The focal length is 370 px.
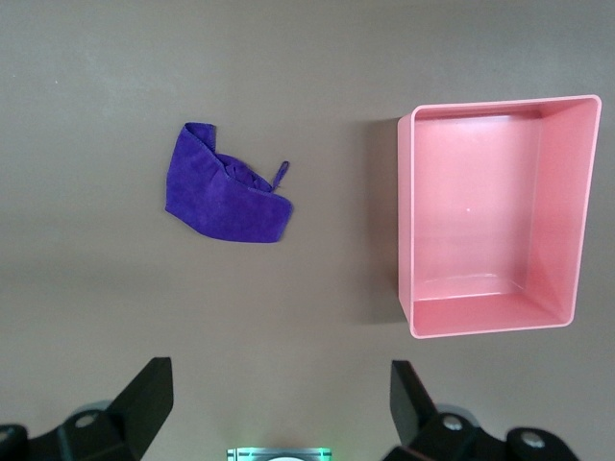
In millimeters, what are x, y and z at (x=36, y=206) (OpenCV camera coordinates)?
(-420, -40, 564)

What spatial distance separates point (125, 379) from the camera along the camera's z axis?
64.7cm

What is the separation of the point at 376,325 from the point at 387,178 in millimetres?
251

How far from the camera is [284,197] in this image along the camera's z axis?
0.576m

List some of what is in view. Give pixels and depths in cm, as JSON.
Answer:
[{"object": "purple cloth", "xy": [226, 197], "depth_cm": 54.3}, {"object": "pink bin", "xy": [405, 212], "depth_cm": 52.9}]

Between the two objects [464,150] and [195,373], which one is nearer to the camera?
[464,150]

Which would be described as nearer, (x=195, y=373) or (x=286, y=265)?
(x=286, y=265)

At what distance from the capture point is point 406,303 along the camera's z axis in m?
0.560

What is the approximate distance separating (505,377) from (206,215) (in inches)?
23.72

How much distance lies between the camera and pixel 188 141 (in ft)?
1.766

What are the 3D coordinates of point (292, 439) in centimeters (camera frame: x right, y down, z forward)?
(-3.3, 38.9, 69.3)

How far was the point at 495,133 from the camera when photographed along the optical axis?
561 millimetres

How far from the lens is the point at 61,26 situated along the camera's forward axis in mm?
504

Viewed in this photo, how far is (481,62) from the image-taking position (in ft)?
1.756

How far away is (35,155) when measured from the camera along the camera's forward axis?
54.5 centimetres

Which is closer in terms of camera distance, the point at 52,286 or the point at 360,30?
the point at 360,30

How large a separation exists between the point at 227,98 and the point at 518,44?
0.427 metres

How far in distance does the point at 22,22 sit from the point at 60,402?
2.002ft
